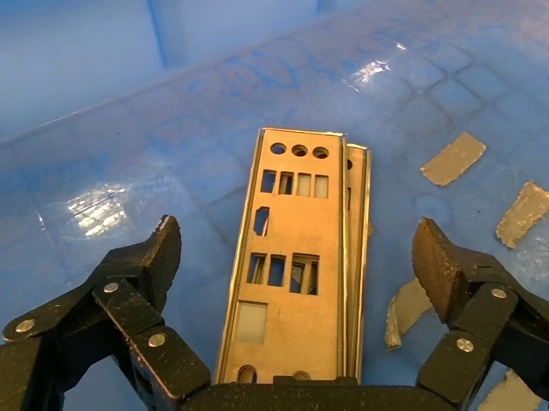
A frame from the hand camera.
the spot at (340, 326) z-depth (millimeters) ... 137
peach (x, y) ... Not visible.
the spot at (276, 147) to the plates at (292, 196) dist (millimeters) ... 32
